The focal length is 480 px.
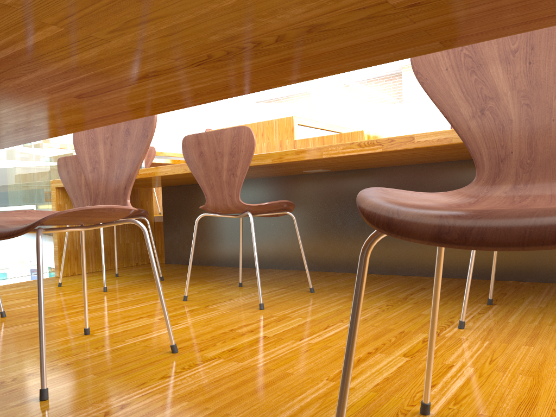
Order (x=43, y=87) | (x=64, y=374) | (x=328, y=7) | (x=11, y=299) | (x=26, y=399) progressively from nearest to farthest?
(x=328, y=7), (x=43, y=87), (x=26, y=399), (x=64, y=374), (x=11, y=299)

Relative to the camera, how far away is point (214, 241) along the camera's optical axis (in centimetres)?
319

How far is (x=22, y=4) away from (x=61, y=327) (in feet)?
4.89

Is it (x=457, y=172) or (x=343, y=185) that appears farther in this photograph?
(x=343, y=185)

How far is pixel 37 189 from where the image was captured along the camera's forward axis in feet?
9.64

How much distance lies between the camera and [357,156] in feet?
6.05

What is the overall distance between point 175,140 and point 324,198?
7.53 meters

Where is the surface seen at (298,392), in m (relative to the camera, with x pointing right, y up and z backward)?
(0.04, -0.38, -0.99)

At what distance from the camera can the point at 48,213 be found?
4.64ft

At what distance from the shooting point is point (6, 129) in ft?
3.09

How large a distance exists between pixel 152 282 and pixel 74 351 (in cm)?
126

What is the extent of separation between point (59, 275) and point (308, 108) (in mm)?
5754

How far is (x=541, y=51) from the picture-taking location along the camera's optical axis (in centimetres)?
73

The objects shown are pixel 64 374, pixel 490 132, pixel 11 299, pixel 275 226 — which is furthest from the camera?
pixel 275 226

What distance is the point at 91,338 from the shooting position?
1.49 metres

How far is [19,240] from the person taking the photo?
9.29 feet

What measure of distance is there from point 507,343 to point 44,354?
111cm

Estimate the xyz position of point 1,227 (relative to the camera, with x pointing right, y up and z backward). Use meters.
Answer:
(-0.67, -0.05, -1.17)

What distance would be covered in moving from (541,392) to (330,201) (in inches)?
70.7

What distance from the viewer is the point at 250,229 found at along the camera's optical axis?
3010 millimetres

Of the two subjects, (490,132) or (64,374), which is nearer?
(490,132)

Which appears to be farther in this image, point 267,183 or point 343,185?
point 267,183

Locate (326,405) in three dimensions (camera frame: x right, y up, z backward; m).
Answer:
(0.09, -0.37, -0.91)
